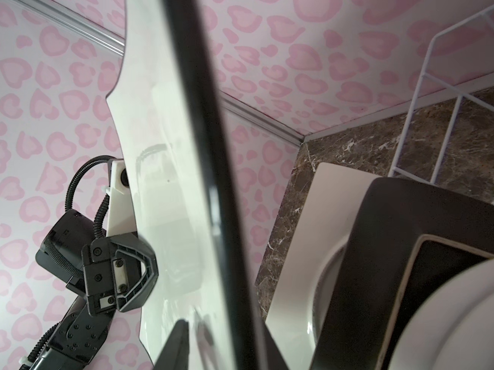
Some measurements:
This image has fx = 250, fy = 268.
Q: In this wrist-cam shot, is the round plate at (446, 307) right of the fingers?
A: Yes
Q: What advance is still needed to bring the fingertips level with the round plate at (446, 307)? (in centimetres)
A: 4.0 cm
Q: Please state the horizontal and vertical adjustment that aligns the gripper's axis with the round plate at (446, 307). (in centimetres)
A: Right 13.7 cm, then down 3.8 cm
